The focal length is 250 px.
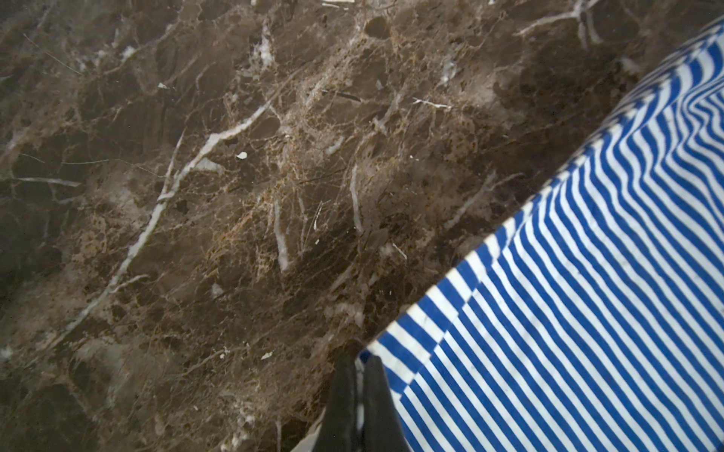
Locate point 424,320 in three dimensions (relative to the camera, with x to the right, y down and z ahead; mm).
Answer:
(27, 37, 105)

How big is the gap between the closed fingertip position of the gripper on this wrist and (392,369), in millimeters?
17

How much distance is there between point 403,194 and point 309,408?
5.39 inches

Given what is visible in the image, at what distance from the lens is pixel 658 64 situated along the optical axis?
0.548 feet

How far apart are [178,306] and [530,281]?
219 mm

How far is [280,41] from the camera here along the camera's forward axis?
0.172m

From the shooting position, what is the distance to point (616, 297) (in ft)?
0.506

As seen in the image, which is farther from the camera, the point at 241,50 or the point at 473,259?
the point at 241,50

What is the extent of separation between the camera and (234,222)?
164 millimetres

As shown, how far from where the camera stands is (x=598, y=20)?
0.170 m

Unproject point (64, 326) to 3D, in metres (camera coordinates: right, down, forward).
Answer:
(-0.188, 0.060, 0.161)

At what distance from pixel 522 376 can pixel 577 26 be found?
216mm

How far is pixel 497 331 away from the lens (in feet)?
0.496

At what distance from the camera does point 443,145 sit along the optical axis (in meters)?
0.166

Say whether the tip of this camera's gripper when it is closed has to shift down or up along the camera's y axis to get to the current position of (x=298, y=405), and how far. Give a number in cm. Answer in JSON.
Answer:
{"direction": "down", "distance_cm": 5.3}

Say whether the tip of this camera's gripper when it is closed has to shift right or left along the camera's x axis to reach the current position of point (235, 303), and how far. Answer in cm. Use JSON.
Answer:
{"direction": "left", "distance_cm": 7.8}

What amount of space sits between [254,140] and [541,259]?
19.4 centimetres

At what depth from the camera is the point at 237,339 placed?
6.25 inches

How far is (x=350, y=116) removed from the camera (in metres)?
0.168

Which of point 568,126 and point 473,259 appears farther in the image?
point 568,126

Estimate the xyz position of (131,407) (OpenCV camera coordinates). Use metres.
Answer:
(-0.141, 0.106, 0.157)

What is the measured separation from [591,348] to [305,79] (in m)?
0.240

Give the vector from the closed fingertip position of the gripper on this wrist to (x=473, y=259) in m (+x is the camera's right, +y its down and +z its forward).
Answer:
(0.050, -0.036, 0.015)

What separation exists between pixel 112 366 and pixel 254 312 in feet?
0.310

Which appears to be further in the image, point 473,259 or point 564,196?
point 564,196
